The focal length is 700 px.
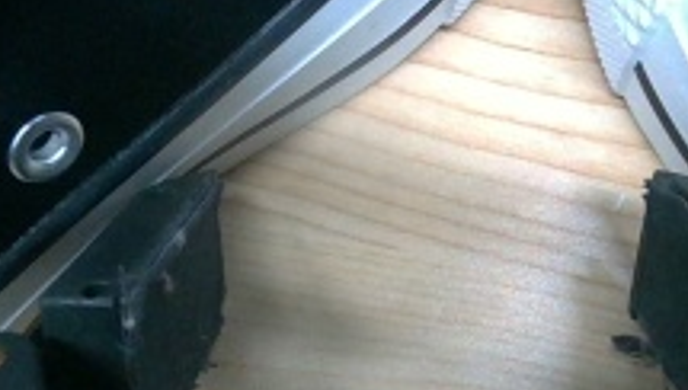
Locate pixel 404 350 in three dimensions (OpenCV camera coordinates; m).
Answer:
(0.011, 0.028, 0.127)

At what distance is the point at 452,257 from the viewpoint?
126 mm

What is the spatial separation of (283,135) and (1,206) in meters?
0.052

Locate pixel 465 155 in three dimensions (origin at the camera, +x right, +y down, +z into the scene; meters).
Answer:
(0.022, -0.007, 0.124)

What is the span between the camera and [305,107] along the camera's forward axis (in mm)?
124

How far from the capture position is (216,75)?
107 millimetres

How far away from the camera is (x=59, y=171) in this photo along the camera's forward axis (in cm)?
8.5

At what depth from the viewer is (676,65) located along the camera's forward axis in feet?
0.340

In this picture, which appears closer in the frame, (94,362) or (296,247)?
(94,362)

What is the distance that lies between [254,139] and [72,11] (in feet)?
0.146

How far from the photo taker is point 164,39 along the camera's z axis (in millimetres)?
97

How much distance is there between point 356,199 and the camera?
5.06 inches

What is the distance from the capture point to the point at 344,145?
12.8cm

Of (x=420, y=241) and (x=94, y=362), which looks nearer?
(x=94, y=362)

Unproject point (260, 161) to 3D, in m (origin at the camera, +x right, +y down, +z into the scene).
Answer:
(-0.016, -0.006, 0.133)

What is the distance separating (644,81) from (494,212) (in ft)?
0.110

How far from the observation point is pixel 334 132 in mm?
129

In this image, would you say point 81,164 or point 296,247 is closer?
point 81,164

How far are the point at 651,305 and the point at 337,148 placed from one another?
6.1 centimetres

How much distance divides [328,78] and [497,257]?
0.044 metres

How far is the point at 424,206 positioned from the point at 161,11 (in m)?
0.058
